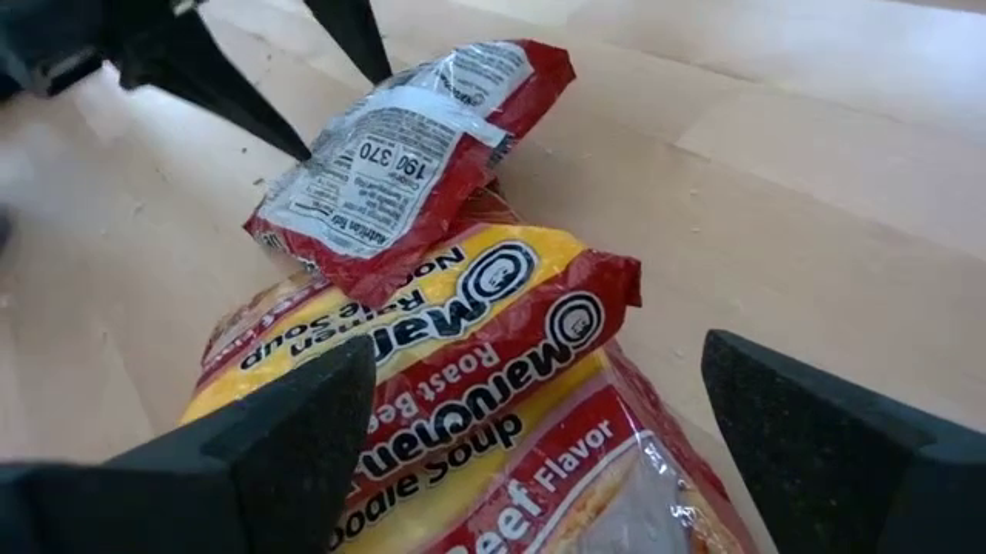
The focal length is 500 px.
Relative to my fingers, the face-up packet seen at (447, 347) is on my left.
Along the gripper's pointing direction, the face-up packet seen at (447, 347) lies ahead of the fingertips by 0.6 cm.
